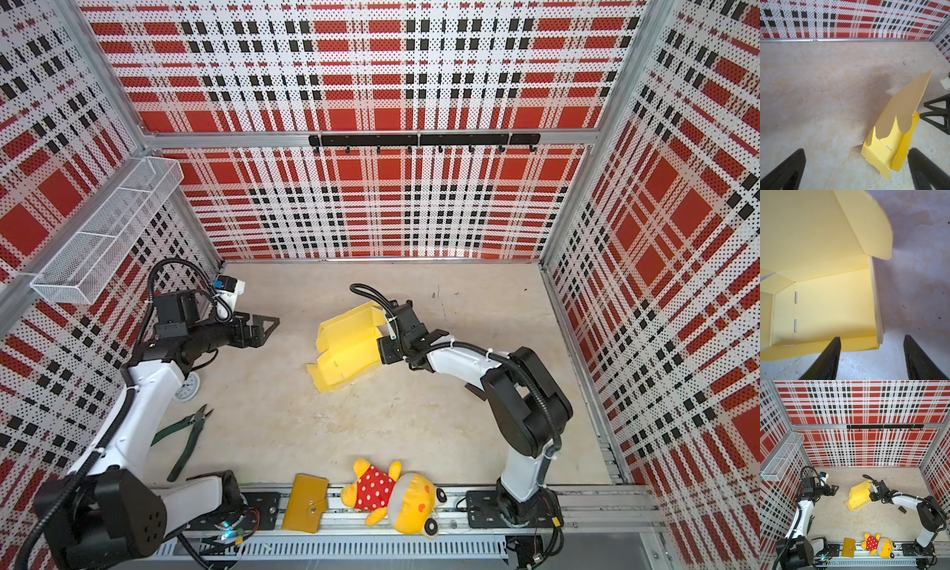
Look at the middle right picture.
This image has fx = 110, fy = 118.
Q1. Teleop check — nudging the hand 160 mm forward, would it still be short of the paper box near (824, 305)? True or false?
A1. false

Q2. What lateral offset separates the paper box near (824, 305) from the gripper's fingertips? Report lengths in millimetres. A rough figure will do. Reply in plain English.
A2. 77 mm to the left, more or less.

